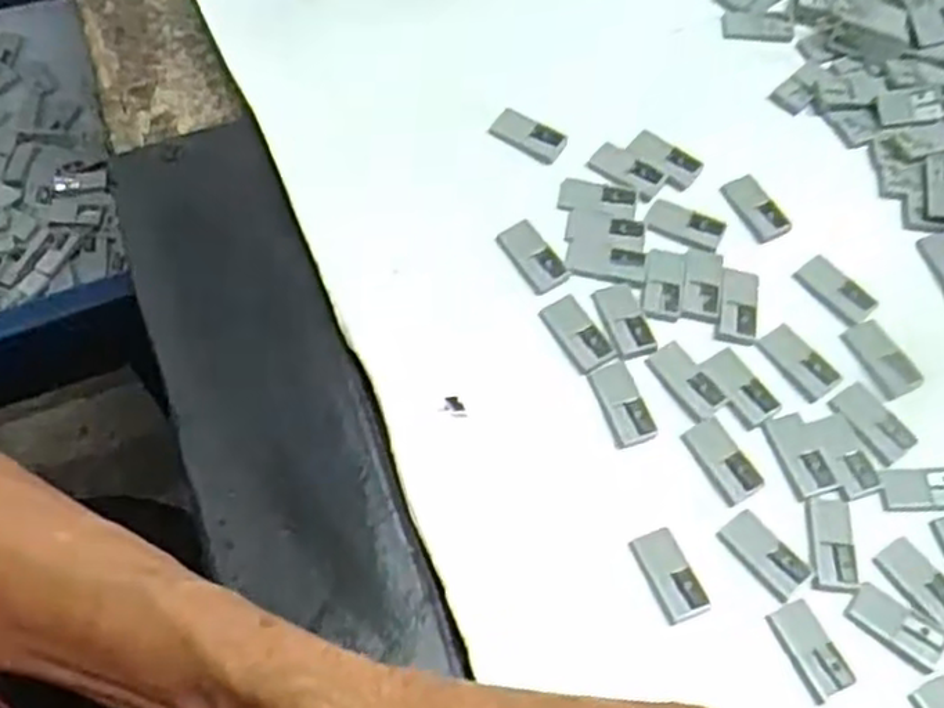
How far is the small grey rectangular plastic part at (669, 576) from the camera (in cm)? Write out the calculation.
Endpoints: (649, 532), (692, 617)
Actual size ≈ 2.8 cm
Size in pixels = sqrt((692 - 649)^2 + (617 - 532)^2) = 95 px
Focal length ≈ 920 px
Depth = focal length * actual size / size in pixels = 920 * 2.8 / 95 = 27.1 cm
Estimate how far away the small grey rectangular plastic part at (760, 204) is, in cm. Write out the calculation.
Endpoints: (735, 179), (779, 236)
Actual size ≈ 2.6 cm
Size in pixels = sqrt((779 - 735)^2 + (236 - 179)^2) = 72 px
Depth = focal length * actual size / size in pixels = 920 * 2.6 / 72 = 33.2 cm
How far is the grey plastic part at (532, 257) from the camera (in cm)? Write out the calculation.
Endpoints: (510, 226), (556, 286)
Actual size ≈ 2.6 cm
Size in pixels = sqrt((556 - 510)^2 + (286 - 226)^2) = 76 px
Depth = focal length * actual size / size in pixels = 920 * 2.6 / 76 = 31.5 cm
